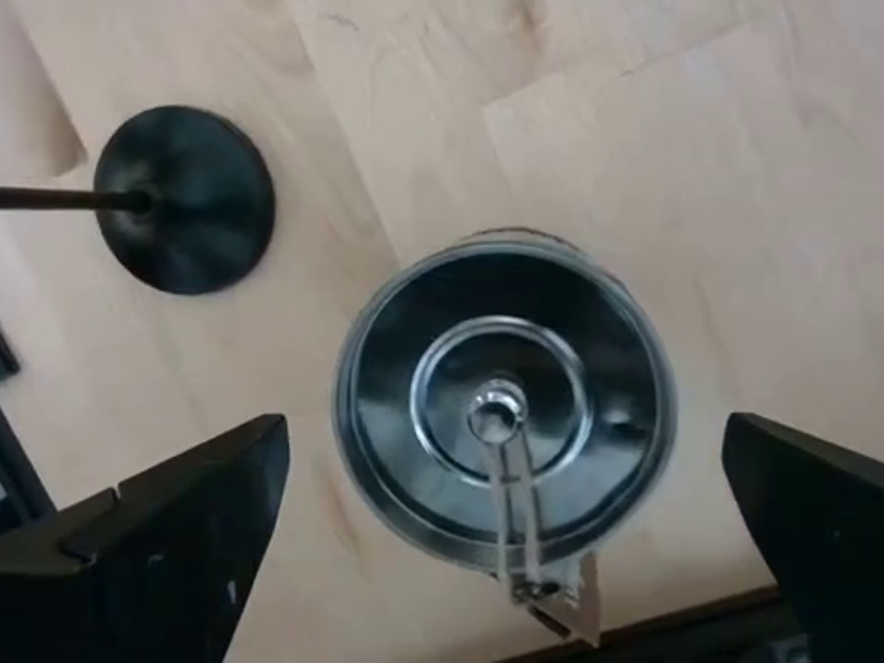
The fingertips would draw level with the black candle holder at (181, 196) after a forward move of 12.4 cm.
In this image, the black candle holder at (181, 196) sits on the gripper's left.
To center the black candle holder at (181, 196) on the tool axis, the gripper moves 10.7 cm to the left and 2.7 cm up.
